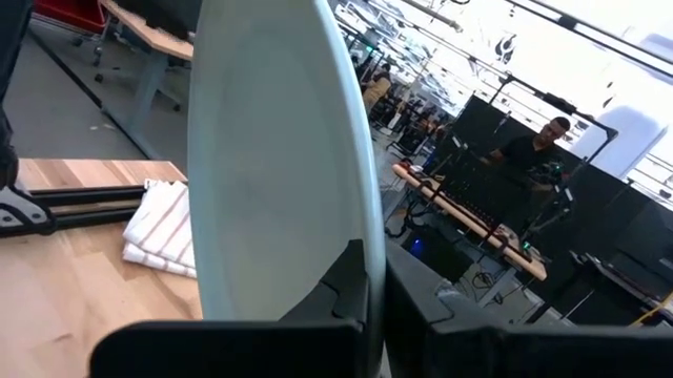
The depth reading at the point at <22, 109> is 6.5 ft.
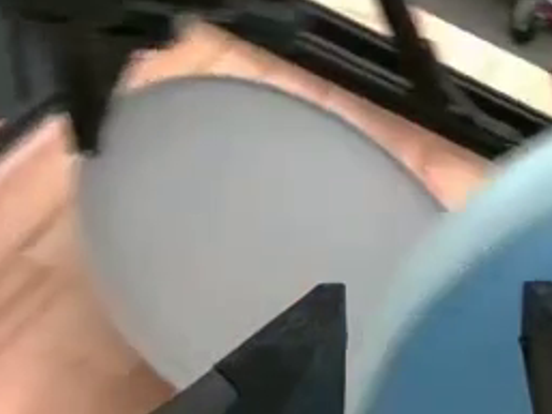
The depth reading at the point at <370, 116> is 1.8 ft.
